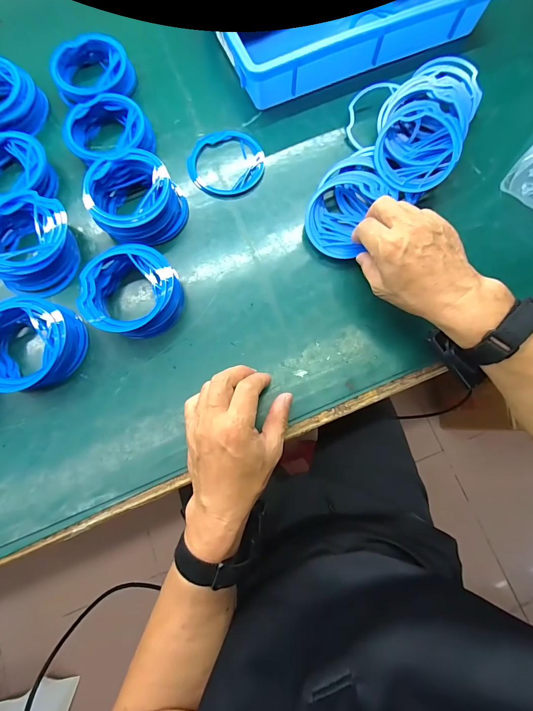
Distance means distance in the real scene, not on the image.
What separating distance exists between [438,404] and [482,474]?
0.249 meters

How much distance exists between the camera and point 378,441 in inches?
21.62

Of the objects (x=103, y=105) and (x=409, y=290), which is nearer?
(x=409, y=290)

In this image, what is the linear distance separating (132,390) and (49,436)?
94mm

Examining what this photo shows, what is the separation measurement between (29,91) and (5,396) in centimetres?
39.2

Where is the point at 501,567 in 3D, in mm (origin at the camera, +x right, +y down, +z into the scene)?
(742, 667, 1017)

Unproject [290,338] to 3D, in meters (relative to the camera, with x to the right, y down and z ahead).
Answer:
(0.027, -0.020, 0.371)

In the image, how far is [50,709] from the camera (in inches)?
34.39

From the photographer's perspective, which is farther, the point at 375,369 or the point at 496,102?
the point at 496,102

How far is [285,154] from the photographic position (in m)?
0.429

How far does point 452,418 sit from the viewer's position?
1.062 m

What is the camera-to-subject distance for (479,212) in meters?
0.407

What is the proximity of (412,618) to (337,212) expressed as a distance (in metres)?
0.413

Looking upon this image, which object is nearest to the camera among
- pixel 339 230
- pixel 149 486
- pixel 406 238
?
pixel 406 238

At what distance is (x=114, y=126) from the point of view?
44.1 centimetres

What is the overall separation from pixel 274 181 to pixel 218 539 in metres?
0.415

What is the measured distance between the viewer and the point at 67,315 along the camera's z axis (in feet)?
1.177

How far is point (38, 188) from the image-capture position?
0.390m

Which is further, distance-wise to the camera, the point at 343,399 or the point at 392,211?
the point at 343,399

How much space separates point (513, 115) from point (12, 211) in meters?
0.647

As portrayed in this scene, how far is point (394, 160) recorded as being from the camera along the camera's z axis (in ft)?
1.299

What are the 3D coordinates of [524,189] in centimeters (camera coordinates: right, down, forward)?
(32.4, -20.8, 40.5)

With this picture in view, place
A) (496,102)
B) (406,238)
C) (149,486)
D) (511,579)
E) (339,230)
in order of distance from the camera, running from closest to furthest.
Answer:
(406,238), (149,486), (339,230), (496,102), (511,579)
